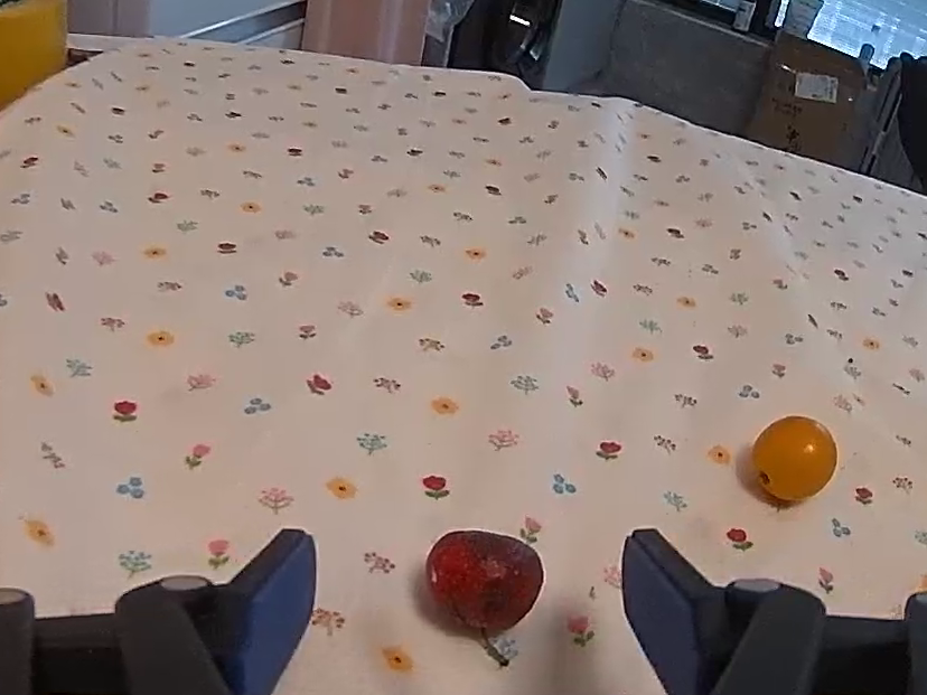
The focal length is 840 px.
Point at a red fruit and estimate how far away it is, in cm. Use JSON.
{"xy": [484, 579], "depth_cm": 17.2}
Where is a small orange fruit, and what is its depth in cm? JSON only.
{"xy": [795, 452], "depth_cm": 22.9}
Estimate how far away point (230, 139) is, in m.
0.352
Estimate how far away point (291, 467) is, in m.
0.208
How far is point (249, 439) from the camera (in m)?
0.212
